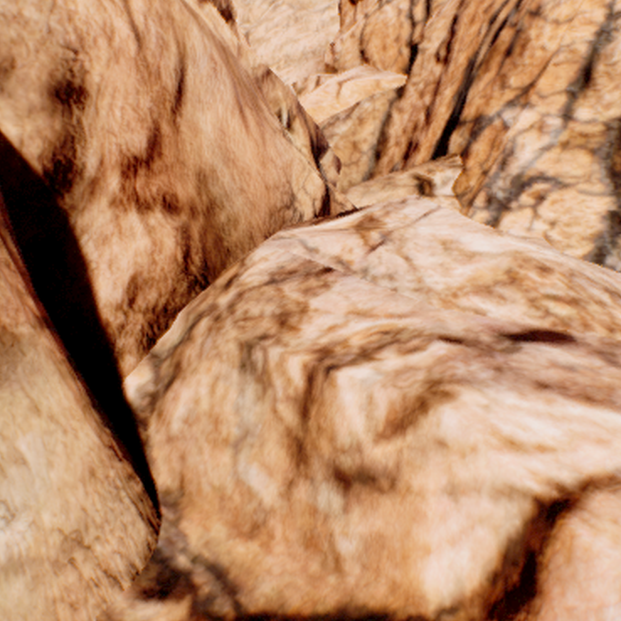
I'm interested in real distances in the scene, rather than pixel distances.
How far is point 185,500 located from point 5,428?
1442 millimetres

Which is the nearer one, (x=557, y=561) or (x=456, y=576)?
(x=557, y=561)

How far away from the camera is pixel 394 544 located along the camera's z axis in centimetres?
307

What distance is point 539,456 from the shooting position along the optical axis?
108 inches

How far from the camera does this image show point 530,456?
273 centimetres

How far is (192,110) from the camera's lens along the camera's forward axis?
637 cm

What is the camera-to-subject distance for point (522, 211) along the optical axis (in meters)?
12.3

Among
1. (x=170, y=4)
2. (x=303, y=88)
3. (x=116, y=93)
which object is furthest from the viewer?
(x=303, y=88)

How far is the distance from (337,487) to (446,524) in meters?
0.79

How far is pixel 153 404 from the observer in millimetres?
5254

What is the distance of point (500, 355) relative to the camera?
11.4ft

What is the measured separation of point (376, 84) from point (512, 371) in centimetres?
2825

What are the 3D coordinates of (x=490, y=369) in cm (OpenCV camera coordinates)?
(108, 33, 333)

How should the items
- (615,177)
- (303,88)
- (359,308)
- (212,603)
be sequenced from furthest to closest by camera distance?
(303,88)
(615,177)
(359,308)
(212,603)

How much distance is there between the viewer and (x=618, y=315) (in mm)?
5201

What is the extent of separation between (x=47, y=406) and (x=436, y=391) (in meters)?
2.53

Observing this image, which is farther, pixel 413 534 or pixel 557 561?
pixel 413 534

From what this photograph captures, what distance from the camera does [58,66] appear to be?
4817 mm

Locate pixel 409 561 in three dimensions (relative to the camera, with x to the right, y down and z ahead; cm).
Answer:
(51, 128, 298)

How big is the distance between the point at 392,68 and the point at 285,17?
1351 centimetres

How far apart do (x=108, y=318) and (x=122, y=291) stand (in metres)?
0.30

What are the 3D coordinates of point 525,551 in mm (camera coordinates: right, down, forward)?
(942, 1040, 2533)

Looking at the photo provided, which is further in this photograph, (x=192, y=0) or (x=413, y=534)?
(x=192, y=0)
